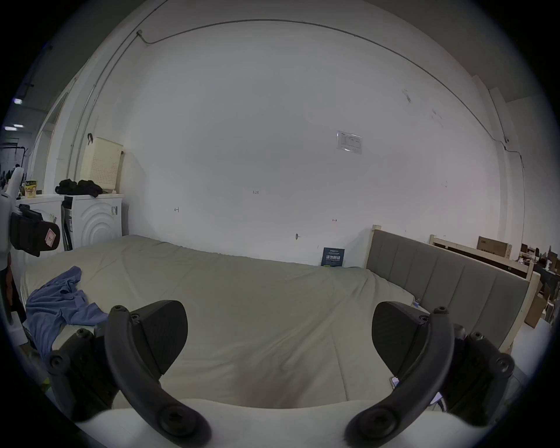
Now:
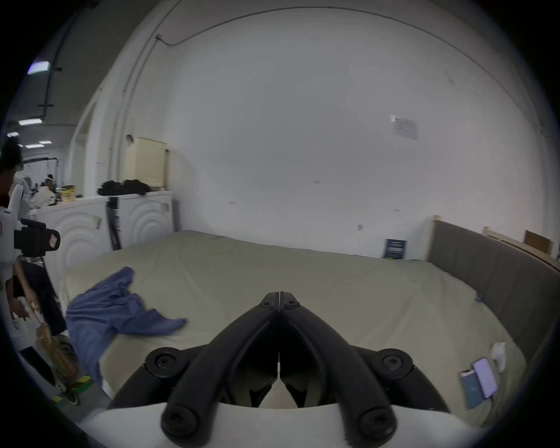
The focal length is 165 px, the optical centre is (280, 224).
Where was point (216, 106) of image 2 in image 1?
[172, 112]
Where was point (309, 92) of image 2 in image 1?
[259, 106]
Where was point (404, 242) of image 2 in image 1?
[342, 251]
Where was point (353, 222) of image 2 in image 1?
[290, 232]
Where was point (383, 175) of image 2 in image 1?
[322, 187]
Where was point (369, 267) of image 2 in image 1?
[302, 274]
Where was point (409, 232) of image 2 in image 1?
[347, 241]
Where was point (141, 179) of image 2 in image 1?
[95, 180]
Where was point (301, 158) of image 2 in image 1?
[243, 168]
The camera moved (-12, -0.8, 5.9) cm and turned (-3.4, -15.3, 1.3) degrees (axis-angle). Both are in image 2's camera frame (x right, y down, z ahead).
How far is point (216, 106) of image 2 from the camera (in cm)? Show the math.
Match in image 1: (172, 112)
Lens distortion: too large to triangulate
Depth by eye ≈ 117.0 cm
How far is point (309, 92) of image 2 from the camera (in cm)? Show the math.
Match in image 1: (259, 106)
Lens distortion: too large to triangulate
Depth by eye ≈ 98.5 cm
